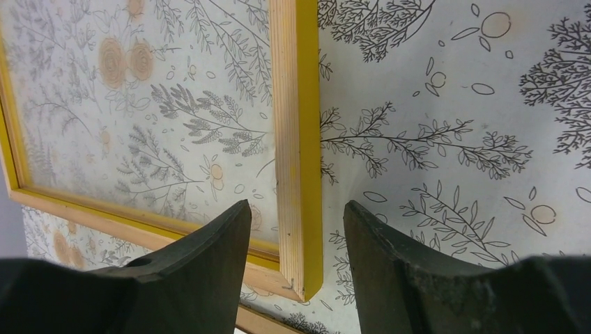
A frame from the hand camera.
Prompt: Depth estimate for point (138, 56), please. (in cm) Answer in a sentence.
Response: Seen from the camera, point (138, 56) lies at a depth of 22.1 centimeters.

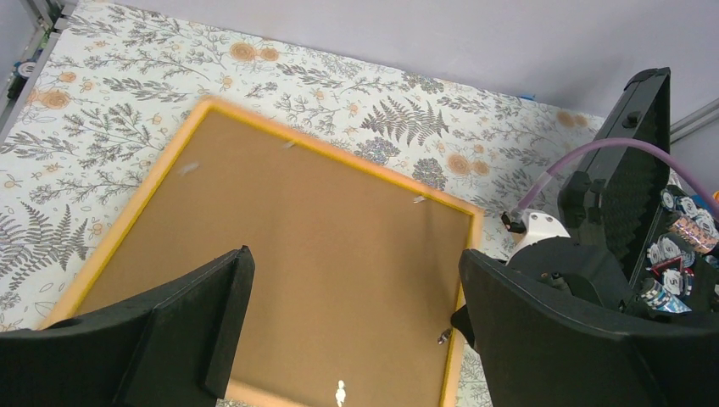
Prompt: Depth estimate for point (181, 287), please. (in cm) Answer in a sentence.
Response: Seen from the camera, point (181, 287) lies at a depth of 9.9 centimeters.

